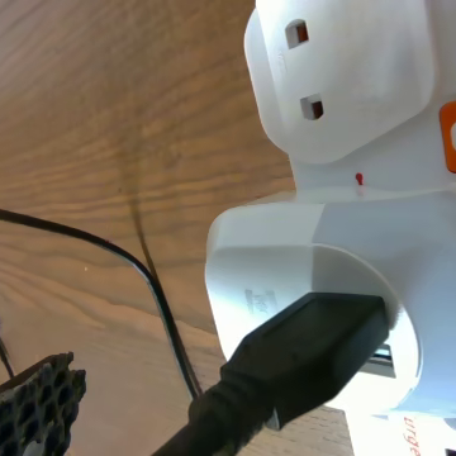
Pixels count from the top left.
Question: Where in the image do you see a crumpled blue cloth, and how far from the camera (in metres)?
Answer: I can't answer that: there isn't a crumpled blue cloth in the photo.

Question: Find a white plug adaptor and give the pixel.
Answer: (355, 259)

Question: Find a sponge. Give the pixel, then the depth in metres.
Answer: I can't see the sponge here.

